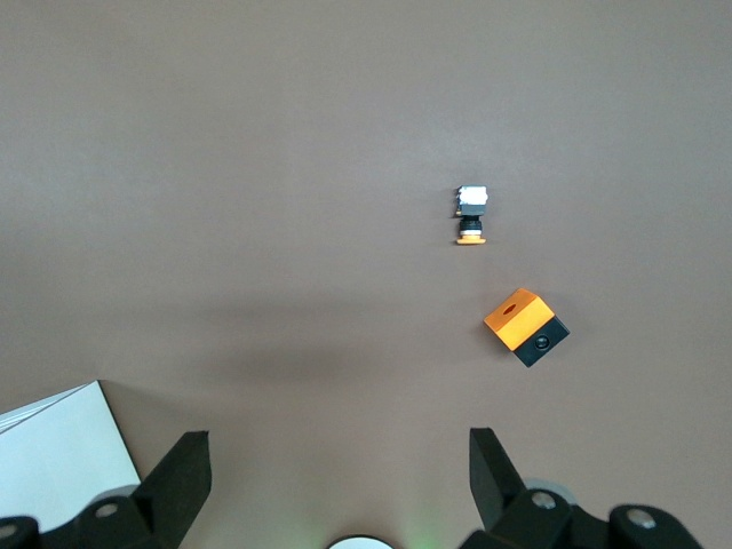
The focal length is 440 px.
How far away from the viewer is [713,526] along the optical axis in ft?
2.207

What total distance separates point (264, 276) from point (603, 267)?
1.590 ft

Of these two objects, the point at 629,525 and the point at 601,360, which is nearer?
the point at 629,525

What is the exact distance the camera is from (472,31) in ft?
1.932

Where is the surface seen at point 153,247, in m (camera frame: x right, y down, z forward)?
(-0.314, -0.042, 0.643)

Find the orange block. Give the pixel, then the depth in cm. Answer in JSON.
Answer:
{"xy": [525, 326], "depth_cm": 56.4}

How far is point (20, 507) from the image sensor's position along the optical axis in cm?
48.9

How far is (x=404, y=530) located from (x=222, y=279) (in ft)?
1.575

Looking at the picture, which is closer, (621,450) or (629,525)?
(629,525)

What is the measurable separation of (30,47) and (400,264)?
0.597 meters

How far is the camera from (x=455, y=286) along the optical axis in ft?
2.088

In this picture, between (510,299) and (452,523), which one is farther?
(452,523)

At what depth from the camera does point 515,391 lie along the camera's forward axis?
654mm

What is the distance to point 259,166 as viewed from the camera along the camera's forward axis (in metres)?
0.623

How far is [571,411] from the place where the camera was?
0.655 meters

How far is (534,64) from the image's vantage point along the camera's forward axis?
59.2cm

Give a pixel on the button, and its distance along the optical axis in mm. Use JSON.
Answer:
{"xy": [469, 216], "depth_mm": 610}

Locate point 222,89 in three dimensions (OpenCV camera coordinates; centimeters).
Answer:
(-20.3, -25.9, 61.0)

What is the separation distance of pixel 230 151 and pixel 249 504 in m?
0.542
